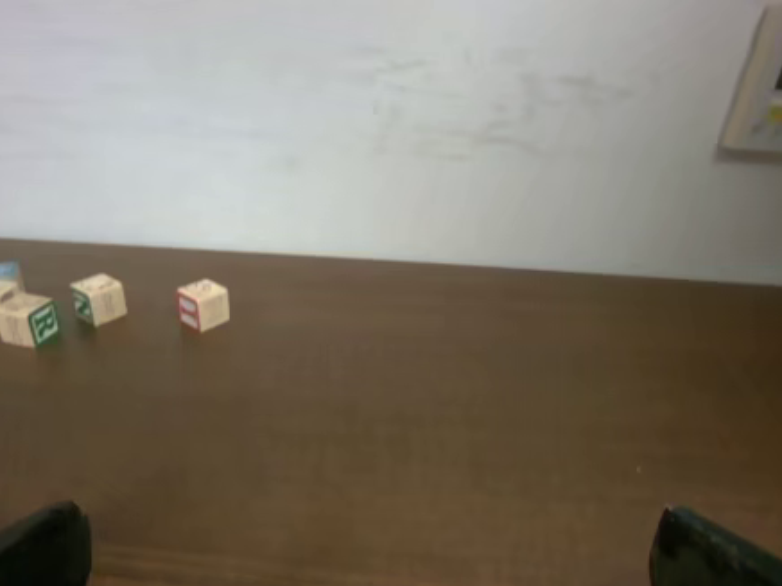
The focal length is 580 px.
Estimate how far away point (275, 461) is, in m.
0.354
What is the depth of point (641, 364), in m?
0.475
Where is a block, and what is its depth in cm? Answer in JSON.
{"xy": [203, 296], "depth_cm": 47.2}
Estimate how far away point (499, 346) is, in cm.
48.9
